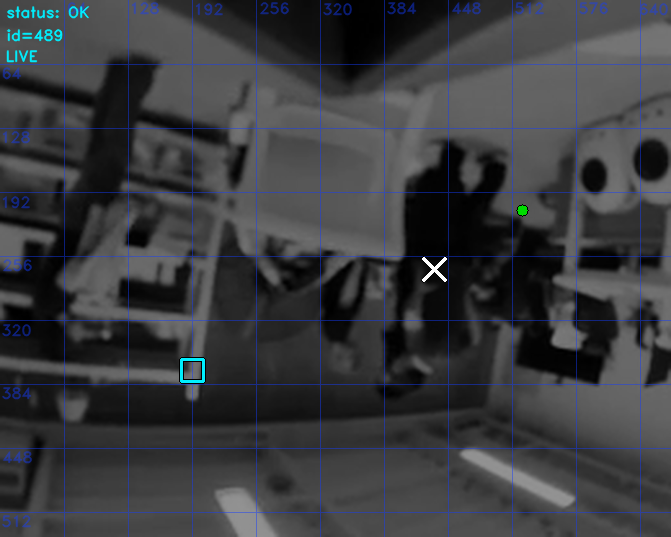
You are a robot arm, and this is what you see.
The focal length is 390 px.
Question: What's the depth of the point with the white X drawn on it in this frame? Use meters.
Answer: 2.17 meters.

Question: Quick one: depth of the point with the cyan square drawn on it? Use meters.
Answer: 2.72 meters.

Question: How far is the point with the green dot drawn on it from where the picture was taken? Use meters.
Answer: 3.20 meters.

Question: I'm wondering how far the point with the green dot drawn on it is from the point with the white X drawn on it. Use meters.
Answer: 1.58 meters.

